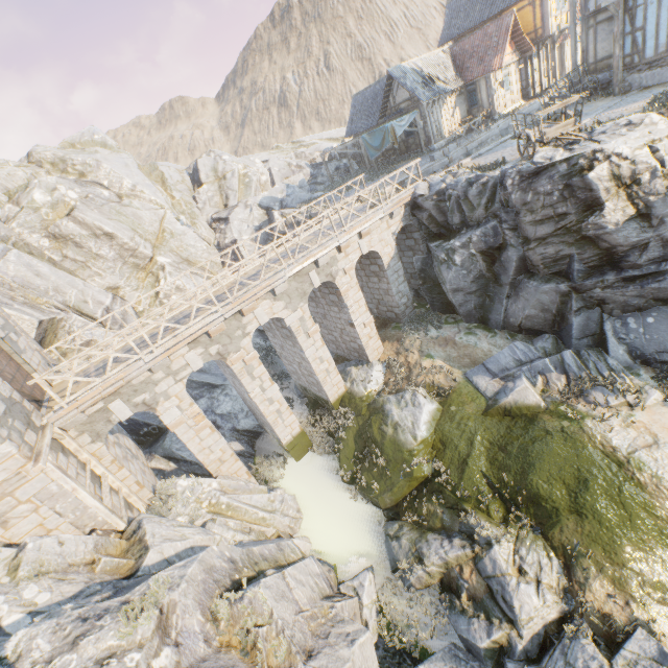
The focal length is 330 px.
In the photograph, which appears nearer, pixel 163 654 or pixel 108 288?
pixel 163 654

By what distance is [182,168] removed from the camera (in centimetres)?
3438

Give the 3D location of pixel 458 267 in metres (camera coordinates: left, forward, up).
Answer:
(-5.90, 15.80, 3.13)

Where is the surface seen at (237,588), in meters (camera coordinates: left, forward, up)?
(2.26, 7.81, -5.94)

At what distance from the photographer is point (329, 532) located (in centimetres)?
1278

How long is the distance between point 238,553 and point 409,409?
8.21 meters

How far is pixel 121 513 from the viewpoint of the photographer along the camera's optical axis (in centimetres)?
1056

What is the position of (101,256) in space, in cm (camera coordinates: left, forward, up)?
(1607, 2311, 538)

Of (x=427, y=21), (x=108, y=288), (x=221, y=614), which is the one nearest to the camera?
(x=221, y=614)

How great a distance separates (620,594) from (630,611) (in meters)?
0.33

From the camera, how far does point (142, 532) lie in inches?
352

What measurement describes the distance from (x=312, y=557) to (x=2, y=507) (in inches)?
322

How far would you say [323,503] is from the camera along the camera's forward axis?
13.9 m

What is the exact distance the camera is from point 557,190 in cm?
1180

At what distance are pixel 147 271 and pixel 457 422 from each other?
23560 mm

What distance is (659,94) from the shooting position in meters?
13.4

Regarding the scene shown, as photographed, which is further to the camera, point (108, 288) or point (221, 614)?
point (108, 288)

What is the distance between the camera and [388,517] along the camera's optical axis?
1234cm

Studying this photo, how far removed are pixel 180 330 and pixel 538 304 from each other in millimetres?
14161

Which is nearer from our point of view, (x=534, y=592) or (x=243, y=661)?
(x=243, y=661)

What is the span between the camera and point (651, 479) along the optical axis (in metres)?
9.44

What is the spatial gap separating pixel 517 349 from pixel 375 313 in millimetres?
8202

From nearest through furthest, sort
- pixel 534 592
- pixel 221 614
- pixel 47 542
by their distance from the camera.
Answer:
pixel 221 614
pixel 47 542
pixel 534 592
